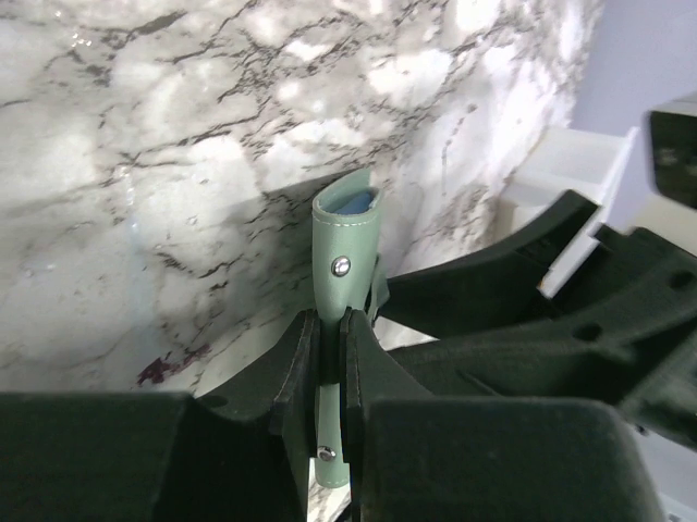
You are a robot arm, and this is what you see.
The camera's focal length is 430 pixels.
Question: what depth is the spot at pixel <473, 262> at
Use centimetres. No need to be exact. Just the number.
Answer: 21

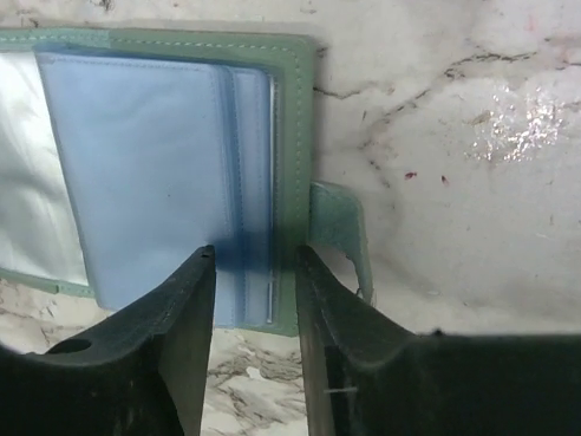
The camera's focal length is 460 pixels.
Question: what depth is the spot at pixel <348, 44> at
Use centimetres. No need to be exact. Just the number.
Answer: 12

